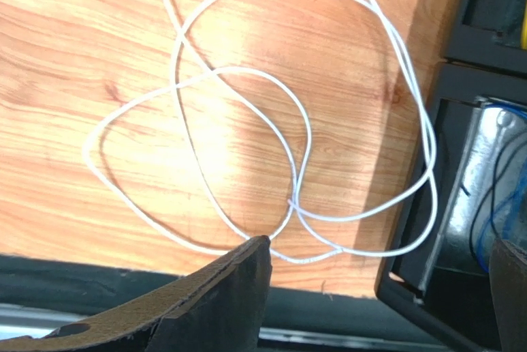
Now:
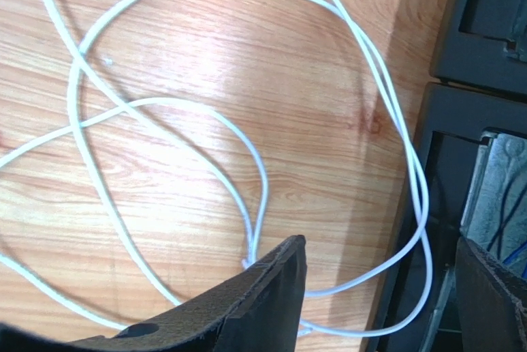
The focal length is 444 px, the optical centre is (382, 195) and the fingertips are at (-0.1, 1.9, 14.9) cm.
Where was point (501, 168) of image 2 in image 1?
[494, 135]
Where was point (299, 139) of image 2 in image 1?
[336, 105]
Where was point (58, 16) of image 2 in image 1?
[169, 5]
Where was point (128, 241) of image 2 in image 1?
[202, 179]
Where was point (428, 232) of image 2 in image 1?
[435, 175]
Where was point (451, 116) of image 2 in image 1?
[454, 86]
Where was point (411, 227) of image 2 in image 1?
[421, 173]
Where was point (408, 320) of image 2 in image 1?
[417, 242]
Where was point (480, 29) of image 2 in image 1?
[477, 22]
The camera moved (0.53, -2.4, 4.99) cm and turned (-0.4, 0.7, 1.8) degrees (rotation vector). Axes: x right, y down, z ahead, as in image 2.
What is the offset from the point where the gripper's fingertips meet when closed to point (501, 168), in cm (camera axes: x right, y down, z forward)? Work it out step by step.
In image 1: (494, 135)
Lens distortion: small
Corrected for the turn = (494, 135) rotated by (0.4, -0.7, -1.8) degrees = (486, 129)
Parallax in y = 129 - 168 = -39 px
Pixels from centre = 129 - 195 = -66 px
Depth = (focal length · move down - pixels from centre · move ahead) / parallax = (444 · (-2.4) - (-66) · 4.99) / (-39) = (-1065.6 - (-329.34)) / (-39) = -736.26 / (-39) = 18.9 cm
Right of the camera = (x - centre x) · depth / focal length = (501 - 382) · 18.9 / 444 = 5.1 cm
Down from the camera = (y - centre y) · depth / focal length = (168 - 195) · 18.9 / 444 = -1.1 cm
From the fingertips = (right, down, depth) - fingertips = (5.1, -1.1, 18.9) - (-0.1, 1.9, 14.9) = (5.2, -3.0, 4.0) cm
Between the fingers? no
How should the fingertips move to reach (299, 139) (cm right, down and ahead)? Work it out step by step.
In image 1: (336, 105)
Lens distortion: small
Corrected for the turn = (336, 105) rotated by (0.4, -0.7, -1.8) degrees = (328, 103)
Parallax in y = 103 - 139 = -36 px
Pixels from centre = 103 - 195 = -92 px
Depth = (focal length · move down - pixels from centre · move ahead) / parallax = (444 · (-2.4) - (-92) · 4.99) / (-36) = (-1065.6 - (-459.08)) / (-36) = -606.52 / (-36) = 16.8 cm
Right of the camera = (x - centre x) · depth / focal length = (299 - 382) · 16.8 / 444 = -3.1 cm
Down from the camera = (y - centre y) · depth / focal length = (139 - 195) · 16.8 / 444 = -2.1 cm
From the fingertips = (right, down, depth) - fingertips = (-3.1, -2.1, 16.8) - (-0.1, 1.9, 14.9) = (-3.0, -4.0, 1.9) cm
Between the fingers? no
